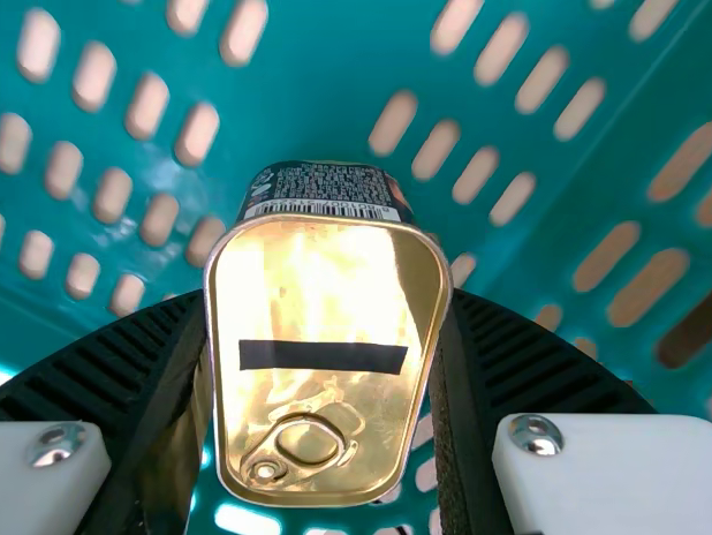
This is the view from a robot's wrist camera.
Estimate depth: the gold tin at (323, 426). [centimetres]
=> About 12.0 centimetres
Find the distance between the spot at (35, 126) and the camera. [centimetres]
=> About 14.9 centimetres
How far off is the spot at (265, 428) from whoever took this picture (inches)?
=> About 4.7 inches
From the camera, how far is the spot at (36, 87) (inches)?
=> About 5.7 inches
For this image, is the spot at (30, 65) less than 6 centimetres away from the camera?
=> No
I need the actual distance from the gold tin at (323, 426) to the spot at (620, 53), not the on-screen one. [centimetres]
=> About 15.1 centimetres
